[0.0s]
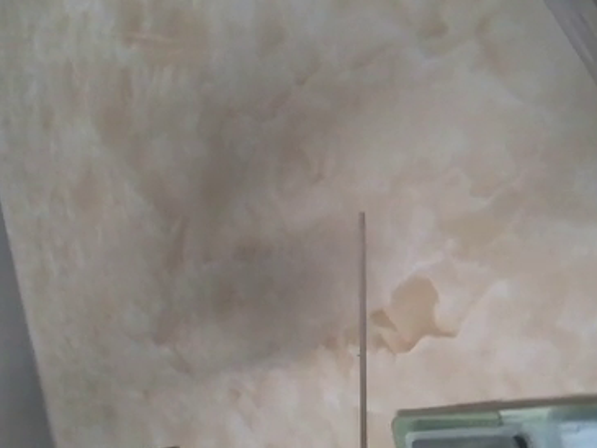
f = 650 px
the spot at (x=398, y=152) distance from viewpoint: 25.3 cm
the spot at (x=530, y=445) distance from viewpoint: 20.7 cm
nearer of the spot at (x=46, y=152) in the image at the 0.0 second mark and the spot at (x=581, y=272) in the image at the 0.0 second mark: the spot at (x=581, y=272) in the image at the 0.0 second mark
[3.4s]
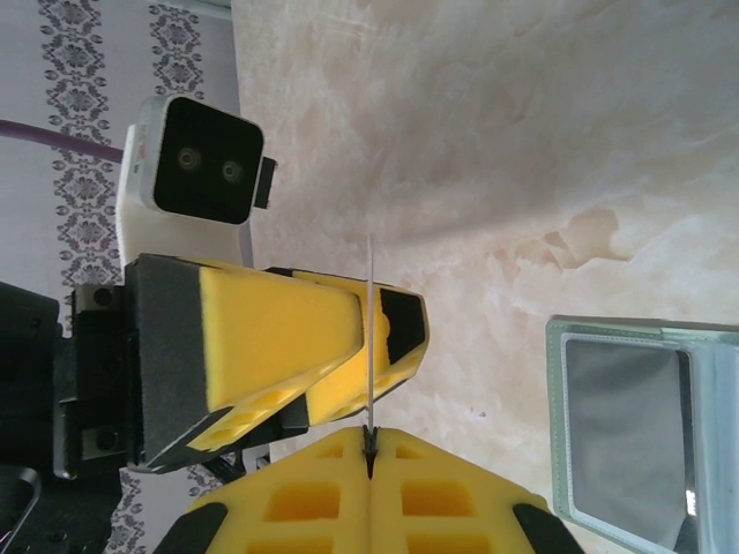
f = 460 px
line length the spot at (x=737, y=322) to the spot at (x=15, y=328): 27.8 cm
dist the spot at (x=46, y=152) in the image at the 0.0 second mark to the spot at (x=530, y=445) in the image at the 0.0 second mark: 48.0 cm
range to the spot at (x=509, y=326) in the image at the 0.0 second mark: 21.8 cm
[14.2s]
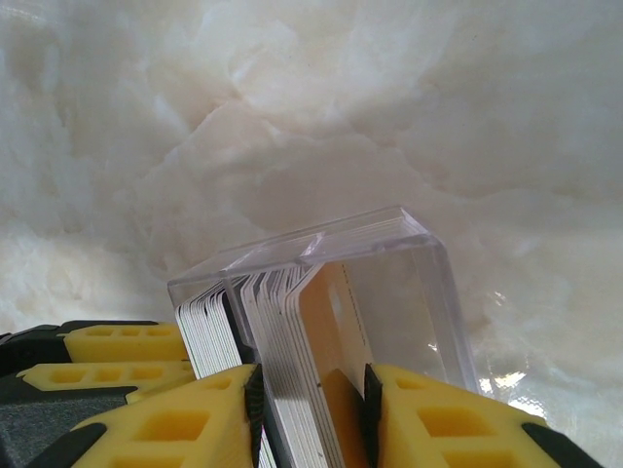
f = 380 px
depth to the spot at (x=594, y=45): 10.4 cm
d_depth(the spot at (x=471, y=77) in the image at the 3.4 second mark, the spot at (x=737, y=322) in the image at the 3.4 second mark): 10.4 cm
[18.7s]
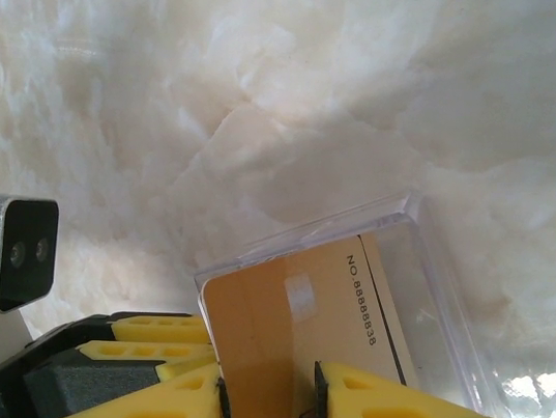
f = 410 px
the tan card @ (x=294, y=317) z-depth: 9.4 cm
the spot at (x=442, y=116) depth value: 13.5 cm
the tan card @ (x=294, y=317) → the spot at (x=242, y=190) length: 10.9 cm
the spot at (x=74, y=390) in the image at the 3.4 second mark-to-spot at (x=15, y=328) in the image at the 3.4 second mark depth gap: 4.5 cm
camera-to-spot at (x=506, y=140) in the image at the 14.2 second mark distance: 11.8 cm
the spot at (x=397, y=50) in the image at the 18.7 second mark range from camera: 14.0 cm
